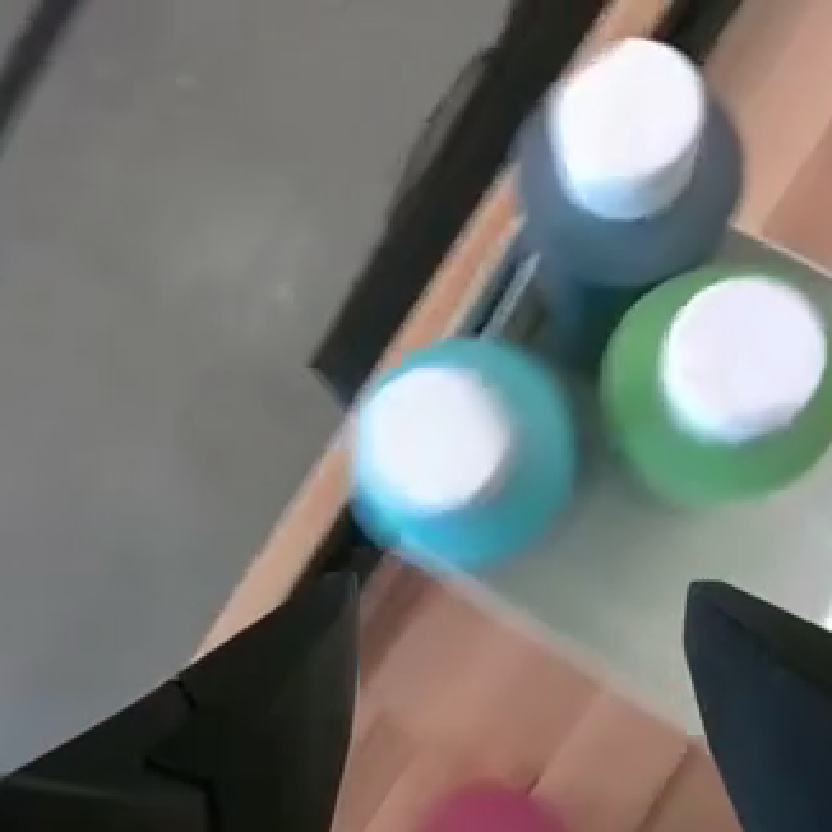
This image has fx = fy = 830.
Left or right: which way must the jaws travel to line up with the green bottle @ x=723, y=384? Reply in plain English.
To center on the green bottle @ x=723, y=384, the arm must translate right.
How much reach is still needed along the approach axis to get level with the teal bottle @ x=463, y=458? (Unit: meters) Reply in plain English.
Ignoring sideways offset, the teal bottle @ x=463, y=458 is ahead of the fingertips along the gripper's pointing direction by 0.048 m.
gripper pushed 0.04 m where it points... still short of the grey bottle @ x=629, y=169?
Yes
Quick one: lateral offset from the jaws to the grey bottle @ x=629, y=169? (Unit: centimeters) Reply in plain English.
Laterally, the grey bottle @ x=629, y=169 lies away from the gripper tips by 2.3 cm to the right.
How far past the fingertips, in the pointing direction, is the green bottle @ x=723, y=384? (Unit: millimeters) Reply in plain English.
The remaining forward travel before the fingers are even with the green bottle @ x=723, y=384 is 45 mm.
